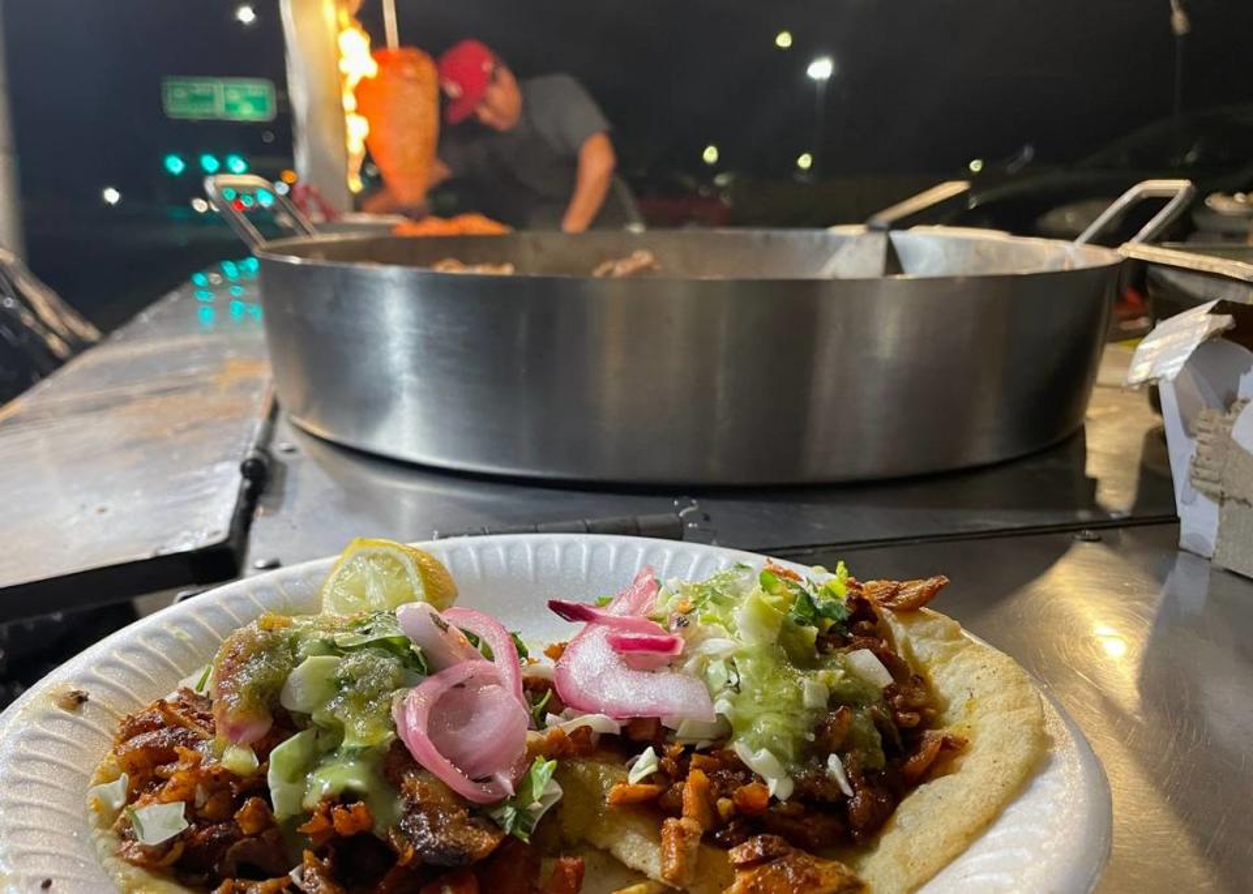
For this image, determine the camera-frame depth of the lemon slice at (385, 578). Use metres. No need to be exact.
0.39 m

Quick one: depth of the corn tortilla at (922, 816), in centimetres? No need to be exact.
32 cm

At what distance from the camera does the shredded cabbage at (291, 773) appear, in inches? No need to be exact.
13 in

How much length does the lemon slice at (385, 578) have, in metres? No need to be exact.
0.04 m

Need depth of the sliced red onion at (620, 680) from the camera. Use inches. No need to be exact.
14 in

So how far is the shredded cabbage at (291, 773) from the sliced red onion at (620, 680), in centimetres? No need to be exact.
9 cm

